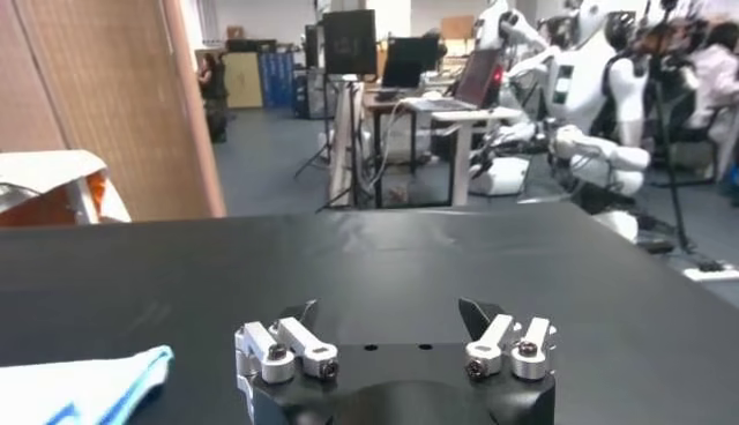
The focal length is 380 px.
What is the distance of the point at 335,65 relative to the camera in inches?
83.80

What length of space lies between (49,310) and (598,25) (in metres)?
1.90

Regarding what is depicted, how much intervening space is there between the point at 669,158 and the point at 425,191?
1.57 m

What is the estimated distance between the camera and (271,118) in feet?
20.16

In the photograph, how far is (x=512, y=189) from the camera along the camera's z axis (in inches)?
111.72

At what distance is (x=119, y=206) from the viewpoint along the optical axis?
49.06 inches

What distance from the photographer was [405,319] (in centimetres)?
38.9

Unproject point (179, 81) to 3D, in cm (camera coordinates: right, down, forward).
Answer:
(-87.9, -62.7, 172.5)

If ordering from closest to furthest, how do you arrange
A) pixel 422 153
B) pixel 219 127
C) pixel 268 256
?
pixel 268 256
pixel 422 153
pixel 219 127

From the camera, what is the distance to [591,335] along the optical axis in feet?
1.18

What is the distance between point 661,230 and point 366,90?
2.02 meters

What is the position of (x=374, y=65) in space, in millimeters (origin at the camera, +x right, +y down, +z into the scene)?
(16, -822, 2034)

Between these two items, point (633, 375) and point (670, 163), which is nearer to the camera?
point (633, 375)

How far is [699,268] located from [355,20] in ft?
6.99

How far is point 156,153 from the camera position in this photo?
1.82m

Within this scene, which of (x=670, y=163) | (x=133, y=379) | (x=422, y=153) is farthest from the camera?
(x=422, y=153)

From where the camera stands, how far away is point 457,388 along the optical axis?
0.446ft

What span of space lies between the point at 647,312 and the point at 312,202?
2.63 metres

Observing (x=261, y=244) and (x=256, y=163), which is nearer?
(x=261, y=244)

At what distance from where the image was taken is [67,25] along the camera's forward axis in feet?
4.86

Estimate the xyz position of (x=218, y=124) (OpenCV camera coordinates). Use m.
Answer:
(-1.937, -1.194, 4.795)

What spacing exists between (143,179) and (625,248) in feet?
6.43

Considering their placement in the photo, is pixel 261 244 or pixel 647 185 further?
pixel 647 185
